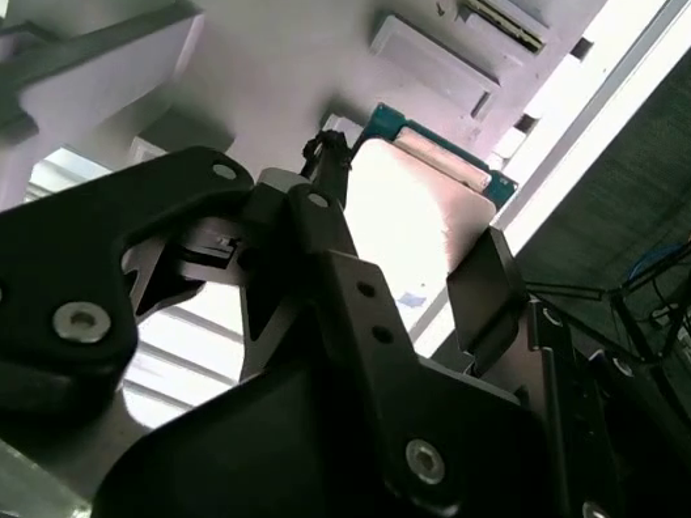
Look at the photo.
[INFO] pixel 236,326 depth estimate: 32.7cm
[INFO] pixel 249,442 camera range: 6.6cm
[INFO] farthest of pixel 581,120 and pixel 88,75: pixel 581,120
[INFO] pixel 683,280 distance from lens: 113.9cm
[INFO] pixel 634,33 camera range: 21.3cm
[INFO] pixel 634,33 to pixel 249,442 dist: 23.4cm
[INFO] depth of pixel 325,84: 23.3cm
